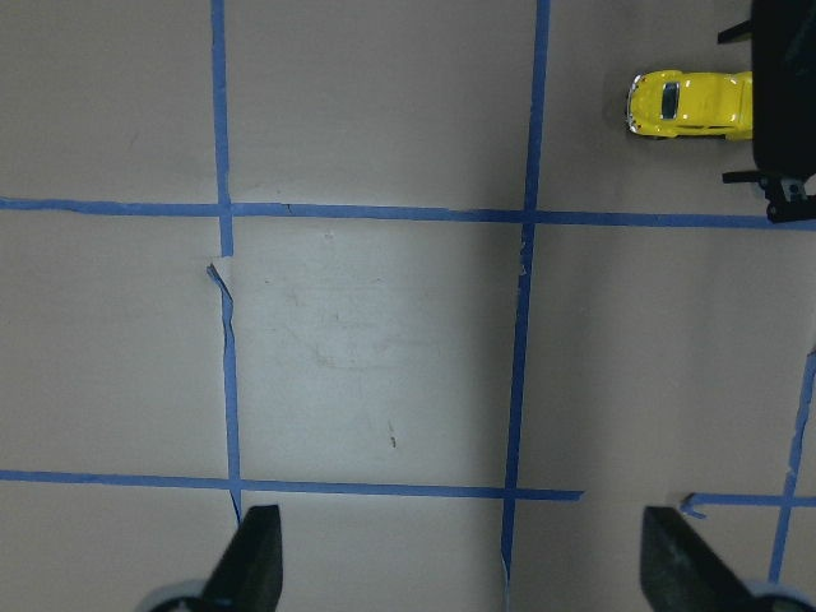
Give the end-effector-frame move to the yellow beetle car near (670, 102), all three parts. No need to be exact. Right by 7 in; up by 7 in; forward by 11 in
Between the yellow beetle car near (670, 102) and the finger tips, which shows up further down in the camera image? The finger tips
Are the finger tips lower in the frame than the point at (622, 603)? No
